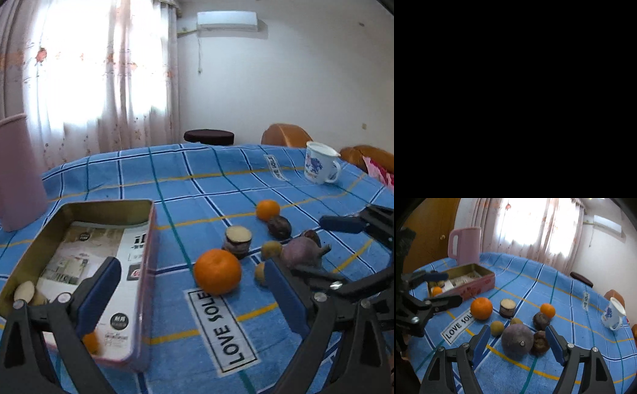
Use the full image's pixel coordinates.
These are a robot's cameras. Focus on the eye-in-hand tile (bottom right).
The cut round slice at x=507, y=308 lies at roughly 181 millimetres from the camera.
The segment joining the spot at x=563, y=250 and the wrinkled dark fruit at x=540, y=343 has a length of 2131 millimetres.
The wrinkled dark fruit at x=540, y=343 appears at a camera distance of 135 millimetres.
